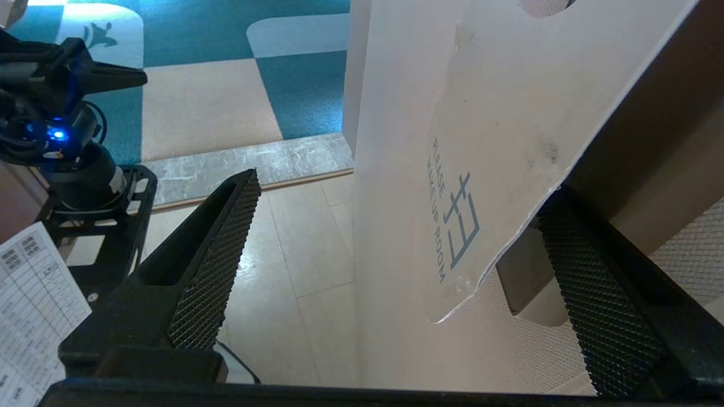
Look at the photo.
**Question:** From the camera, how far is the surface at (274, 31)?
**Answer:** The depth is 234 centimeters.

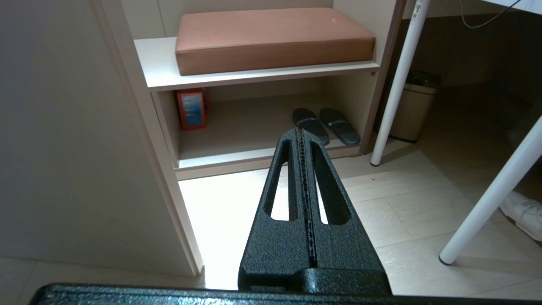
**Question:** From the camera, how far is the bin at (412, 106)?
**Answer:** The depth is 125 centimeters.

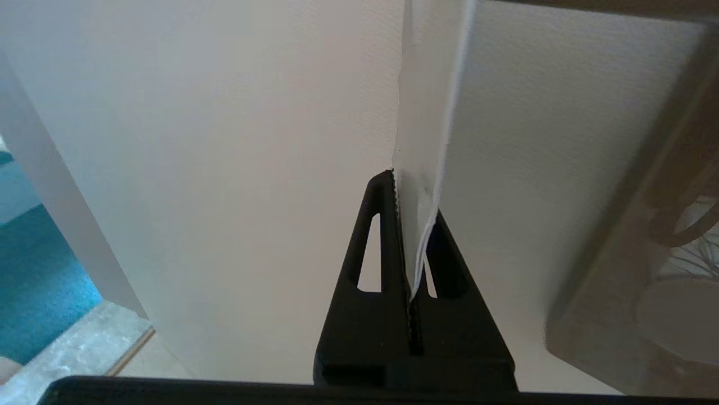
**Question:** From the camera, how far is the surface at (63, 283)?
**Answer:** The depth is 133 centimeters.

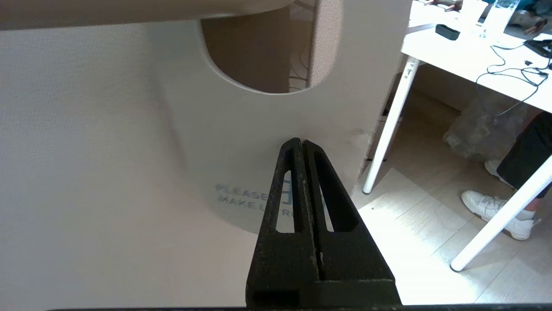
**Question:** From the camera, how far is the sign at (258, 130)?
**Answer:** The depth is 15 centimeters.

